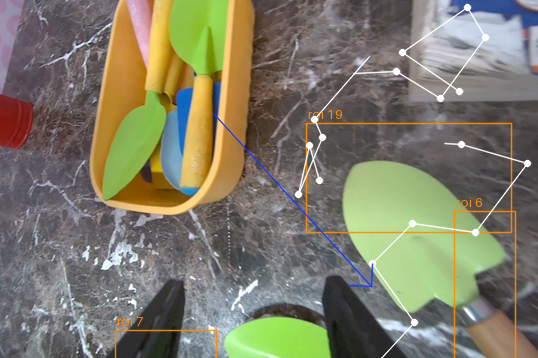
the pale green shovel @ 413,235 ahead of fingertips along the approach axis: 7 cm
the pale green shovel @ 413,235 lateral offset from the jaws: right: 12 cm
